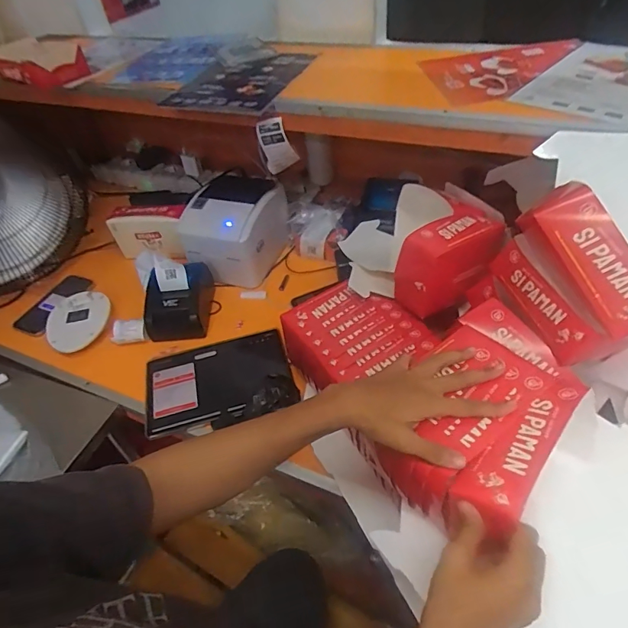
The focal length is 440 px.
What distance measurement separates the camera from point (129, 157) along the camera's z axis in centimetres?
137.7

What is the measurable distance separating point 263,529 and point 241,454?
672mm

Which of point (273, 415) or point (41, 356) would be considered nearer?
point (273, 415)

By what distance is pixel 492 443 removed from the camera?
1.362 ft

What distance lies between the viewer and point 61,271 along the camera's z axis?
41.57 inches

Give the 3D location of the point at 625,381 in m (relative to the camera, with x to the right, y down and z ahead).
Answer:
(0.401, 0.087, 0.569)

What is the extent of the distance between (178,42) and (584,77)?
0.883 metres

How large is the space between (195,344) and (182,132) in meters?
0.661

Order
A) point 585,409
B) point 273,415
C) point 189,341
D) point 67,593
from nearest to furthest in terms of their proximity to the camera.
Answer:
point 67,593, point 273,415, point 585,409, point 189,341

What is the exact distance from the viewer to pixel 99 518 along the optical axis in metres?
0.370

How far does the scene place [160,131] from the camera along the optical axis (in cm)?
123.9

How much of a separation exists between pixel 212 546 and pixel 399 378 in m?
0.732

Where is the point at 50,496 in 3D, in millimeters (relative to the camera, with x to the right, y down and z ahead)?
(-207, 144, 347)

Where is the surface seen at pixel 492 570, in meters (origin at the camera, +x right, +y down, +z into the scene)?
(0.142, 0.204, 0.350)

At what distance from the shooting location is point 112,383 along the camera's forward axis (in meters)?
0.842

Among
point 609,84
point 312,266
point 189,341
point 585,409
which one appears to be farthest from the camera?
point 312,266

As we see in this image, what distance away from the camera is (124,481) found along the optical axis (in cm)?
40.4

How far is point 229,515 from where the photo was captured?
0.977m

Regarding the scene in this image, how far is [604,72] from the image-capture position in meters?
0.676

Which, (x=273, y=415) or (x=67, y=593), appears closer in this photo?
(x=67, y=593)

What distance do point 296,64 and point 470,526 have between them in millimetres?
853

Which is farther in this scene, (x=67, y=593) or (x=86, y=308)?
(x=86, y=308)

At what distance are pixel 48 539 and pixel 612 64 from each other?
93.9 centimetres
